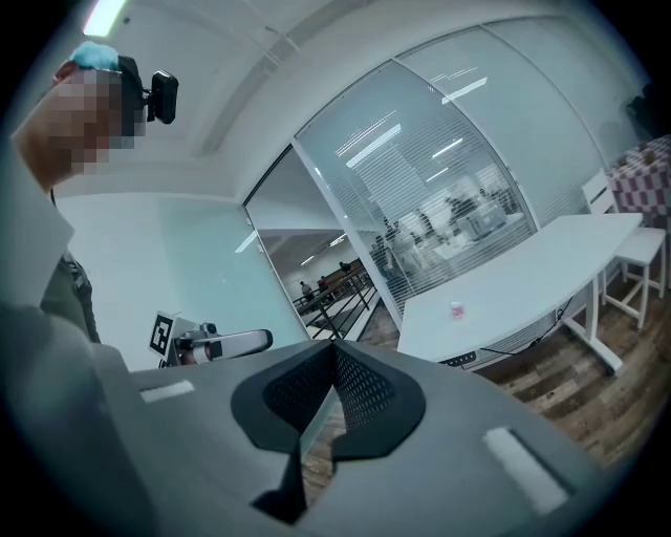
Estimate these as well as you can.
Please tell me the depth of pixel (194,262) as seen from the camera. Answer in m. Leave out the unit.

0.960

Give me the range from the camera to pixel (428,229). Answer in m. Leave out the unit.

0.872

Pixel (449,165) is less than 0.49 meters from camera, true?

no

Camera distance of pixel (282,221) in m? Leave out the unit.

1.969

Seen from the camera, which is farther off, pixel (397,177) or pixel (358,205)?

pixel (358,205)

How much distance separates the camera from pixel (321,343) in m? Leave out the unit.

0.101

